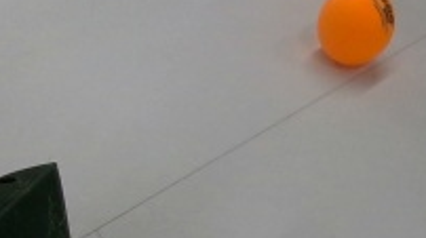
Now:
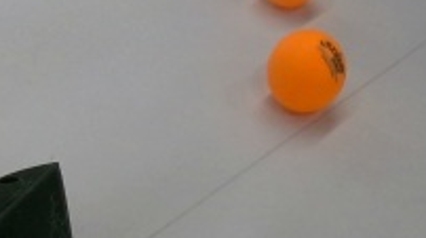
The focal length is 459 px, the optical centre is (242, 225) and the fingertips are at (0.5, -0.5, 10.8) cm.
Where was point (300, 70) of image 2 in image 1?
[351, 19]
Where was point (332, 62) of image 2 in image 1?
[383, 12]
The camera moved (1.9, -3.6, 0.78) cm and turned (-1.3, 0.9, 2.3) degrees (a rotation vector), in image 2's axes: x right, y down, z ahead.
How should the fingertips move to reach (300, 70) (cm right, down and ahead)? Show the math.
Same point in image 1: (351, 19)
Lens distortion: small
Corrected for the turn = (351, 19) rotated by (1.3, -0.9, -2.3) degrees = (336, 3)
Parallax in y = 3 - 70 = -67 px
Pixels from centre = 3 - 225 = -222 px
Depth = (focal length * move down - pixels from centre * move ahead) / parallax = (459 * (-3.6) - (-222) * 0.78) / (-67) = (-1652.4 - (-173.16)) / (-67) = -1479.24 / (-67) = 22.1 cm
Right of the camera = (x - centre x) * depth / focal length = (300 - 242) * 22.1 / 459 = 2.8 cm
Down from the camera = (y - centre y) * depth / focal length = (70 - 225) * 22.1 / 459 = -7.5 cm
From the fingertips = (right, down, depth) - fingertips = (2.8, -7.5, 22.1) - (0.5, -0.5, 10.8) = (2.3, -7.0, 11.3) cm
Would closing now pinch that exact spot? no
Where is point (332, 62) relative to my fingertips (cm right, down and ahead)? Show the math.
Same point in image 1: (383, 12)
Lens distortion: small
Corrected for the turn = (383, 12) rotated by (1.3, -0.9, -2.3) degrees = (368, -5)
Parallax in y = -5 - 62 = -67 px
Pixels from centre = -5 - 225 = -230 px
Depth = (focal length * move down - pixels from centre * move ahead) / parallax = (459 * (-3.6) - (-230) * 0.78) / (-67) = (-1652.4 - (-179.4)) / (-67) = -1473 / (-67) = 22.0 cm
Right of the camera = (x - centre x) * depth / focal length = (332 - 242) * 22.0 / 459 = 4.3 cm
Down from the camera = (y - centre y) * depth / focal length = (62 - 225) * 22.0 / 459 = -7.8 cm
From the fingertips = (right, down, depth) - fingertips = (4.3, -7.8, 22.0) - (0.5, -0.5, 10.8) = (3.8, -7.3, 11.2) cm
Would closing now pinch that exact spot? no
